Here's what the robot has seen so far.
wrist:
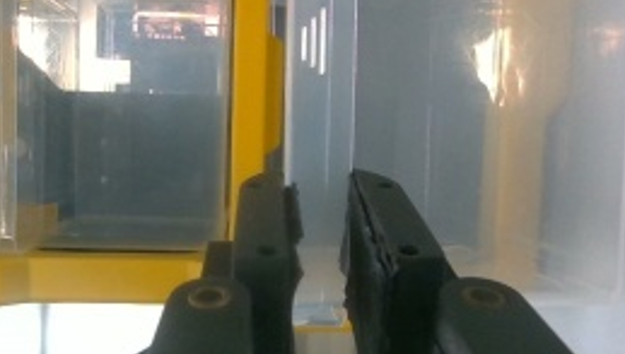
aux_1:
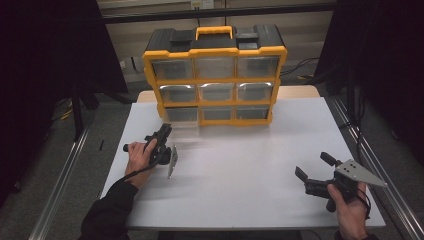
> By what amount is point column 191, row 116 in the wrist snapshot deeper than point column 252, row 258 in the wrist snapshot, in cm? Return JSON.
{"value_cm": 11.9}
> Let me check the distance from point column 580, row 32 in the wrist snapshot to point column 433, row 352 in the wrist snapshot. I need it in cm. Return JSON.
{"value_cm": 14.7}
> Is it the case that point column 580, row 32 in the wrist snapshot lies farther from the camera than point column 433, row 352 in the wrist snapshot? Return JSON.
{"value": true}
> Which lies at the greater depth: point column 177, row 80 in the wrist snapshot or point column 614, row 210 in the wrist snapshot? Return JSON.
{"value": "point column 177, row 80 in the wrist snapshot"}
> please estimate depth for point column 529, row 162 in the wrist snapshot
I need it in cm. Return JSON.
{"value_cm": 19.2}
